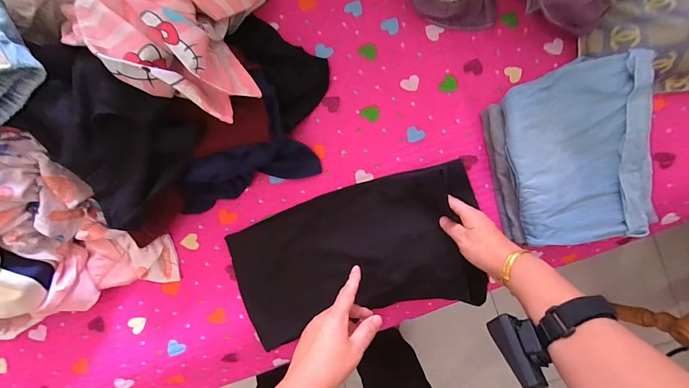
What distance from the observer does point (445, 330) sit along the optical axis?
3.192ft

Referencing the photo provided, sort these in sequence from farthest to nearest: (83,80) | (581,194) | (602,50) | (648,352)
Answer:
(602,50) > (581,194) > (83,80) > (648,352)

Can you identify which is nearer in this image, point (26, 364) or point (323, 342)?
point (323, 342)

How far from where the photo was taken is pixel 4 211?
0.48 metres

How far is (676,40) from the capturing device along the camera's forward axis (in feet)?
1.72

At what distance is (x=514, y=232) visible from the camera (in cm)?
55.6

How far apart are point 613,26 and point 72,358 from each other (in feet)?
3.69

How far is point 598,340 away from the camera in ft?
0.93

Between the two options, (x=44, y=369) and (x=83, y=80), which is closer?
(x=83, y=80)

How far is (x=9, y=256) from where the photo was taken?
0.50 metres

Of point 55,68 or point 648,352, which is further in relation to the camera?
point 55,68

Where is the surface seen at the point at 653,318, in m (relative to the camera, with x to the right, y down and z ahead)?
(0.768, 0.309, 0.813)

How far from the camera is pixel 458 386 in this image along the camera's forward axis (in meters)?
0.93

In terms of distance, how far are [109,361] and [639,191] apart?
928mm

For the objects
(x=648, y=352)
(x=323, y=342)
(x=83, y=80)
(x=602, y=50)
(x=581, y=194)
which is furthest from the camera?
(x=602, y=50)

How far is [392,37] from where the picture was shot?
0.60 metres

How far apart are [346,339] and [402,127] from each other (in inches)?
14.77

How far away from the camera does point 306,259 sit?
56.8 cm

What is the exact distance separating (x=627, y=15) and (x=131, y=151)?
820 millimetres

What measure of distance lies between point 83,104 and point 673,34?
901 millimetres

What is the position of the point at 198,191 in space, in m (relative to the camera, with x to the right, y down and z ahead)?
(-0.255, -0.004, 0.573)

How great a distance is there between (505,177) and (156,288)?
0.66 meters

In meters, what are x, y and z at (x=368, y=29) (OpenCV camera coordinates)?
(0.045, -0.302, 0.601)
